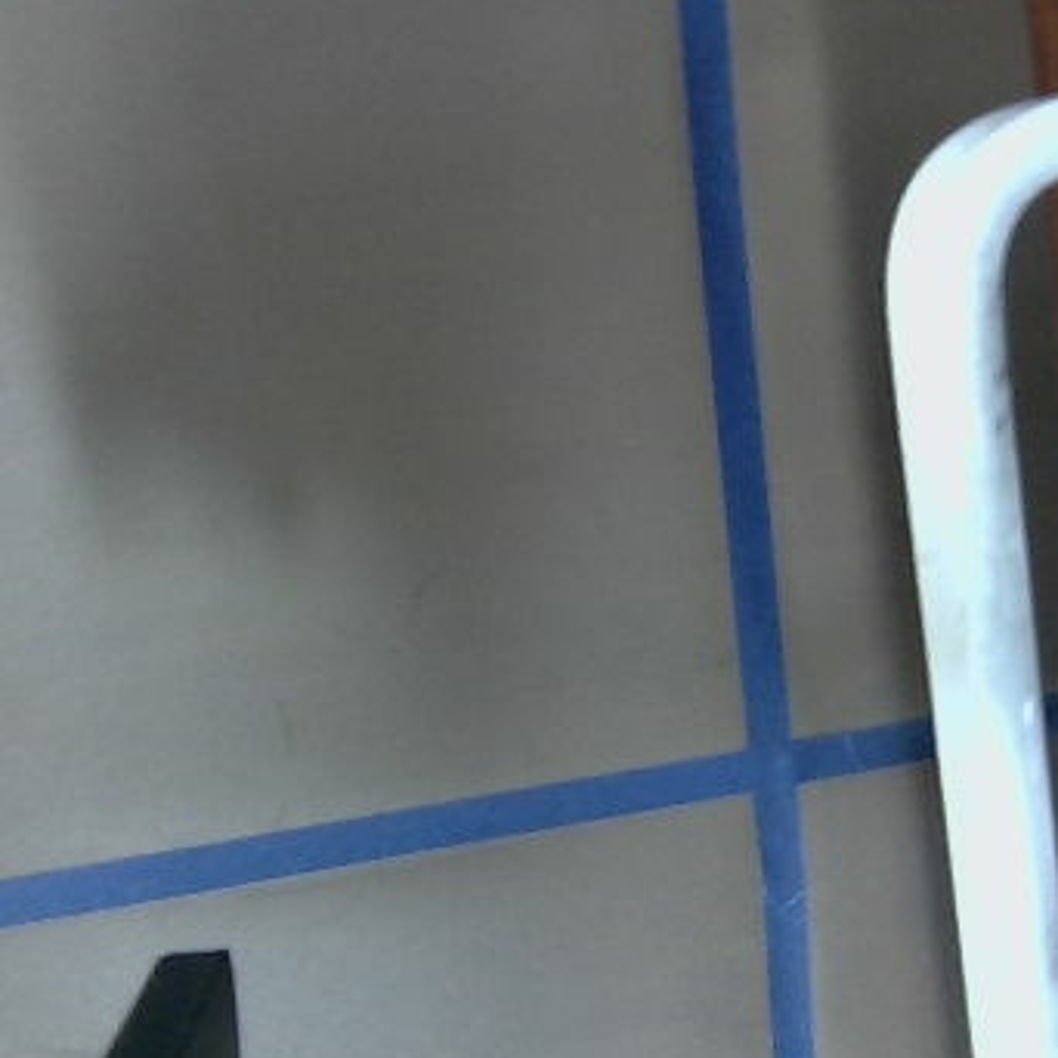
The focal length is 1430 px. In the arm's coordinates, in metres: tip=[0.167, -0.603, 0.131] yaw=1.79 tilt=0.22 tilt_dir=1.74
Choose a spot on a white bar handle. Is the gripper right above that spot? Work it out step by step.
White bar handle: pixel (982, 177)
Spot straight below the gripper: (473, 666)
Gap right in the picture: about 0.030 m
Gap up in the picture: about 0.087 m
Picture right, in the arm's axes = (cos(yaw), sin(yaw)) = (cos(1.79), sin(1.79)) = (-0.217, 0.976)
Picture up, in the arm's axes = (-sin(yaw), cos(yaw)) = (-0.976, -0.217)
Move = gap right * picture right + gap up * picture up = 0.030 * (-0.217, 0.976) + 0.087 * (-0.976, -0.217) = (-0.091, 0.010) m
New position = tip + move = (0.167, -0.603) + (-0.091, 0.010) = (0.076, -0.593) m
Distance to move = sqrt((-0.091)^2 + 0.010^2) = 0.092 m
Lined up (within 0.02 m)? 0.092 >= 0.02, so no
